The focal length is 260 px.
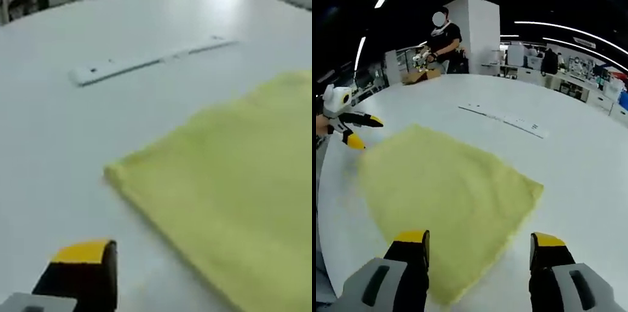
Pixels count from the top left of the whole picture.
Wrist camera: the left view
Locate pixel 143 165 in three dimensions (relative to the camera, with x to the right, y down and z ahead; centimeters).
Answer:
(-1.1, 0.8, 22.1)

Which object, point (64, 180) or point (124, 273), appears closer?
point (124, 273)

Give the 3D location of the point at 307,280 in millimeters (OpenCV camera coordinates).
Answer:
(96, 88, 137)

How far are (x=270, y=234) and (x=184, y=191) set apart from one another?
73 mm

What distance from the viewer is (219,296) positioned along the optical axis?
0.143 meters

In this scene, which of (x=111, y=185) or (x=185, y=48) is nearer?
(x=111, y=185)

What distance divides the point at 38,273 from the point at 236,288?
13.9 cm

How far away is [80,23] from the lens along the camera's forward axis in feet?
1.778

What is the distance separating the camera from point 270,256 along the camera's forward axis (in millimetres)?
154

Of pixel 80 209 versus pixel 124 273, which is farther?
pixel 80 209

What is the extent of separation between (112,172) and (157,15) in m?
0.470

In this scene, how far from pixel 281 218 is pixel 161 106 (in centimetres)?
17.5

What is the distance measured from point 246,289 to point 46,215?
6.27 inches

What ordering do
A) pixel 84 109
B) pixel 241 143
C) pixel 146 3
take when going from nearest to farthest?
pixel 241 143, pixel 84 109, pixel 146 3

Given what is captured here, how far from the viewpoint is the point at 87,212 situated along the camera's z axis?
0.646ft

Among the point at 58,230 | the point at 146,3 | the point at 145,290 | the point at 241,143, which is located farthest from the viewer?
the point at 146,3

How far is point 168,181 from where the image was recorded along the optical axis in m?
0.206

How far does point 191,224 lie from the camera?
17.6cm

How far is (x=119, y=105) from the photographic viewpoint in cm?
29.2

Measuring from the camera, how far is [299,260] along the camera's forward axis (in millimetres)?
149

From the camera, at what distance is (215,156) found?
222 mm

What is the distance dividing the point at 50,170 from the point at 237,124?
0.628 ft

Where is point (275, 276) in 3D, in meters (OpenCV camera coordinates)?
(0.074, 0.082, 0.144)
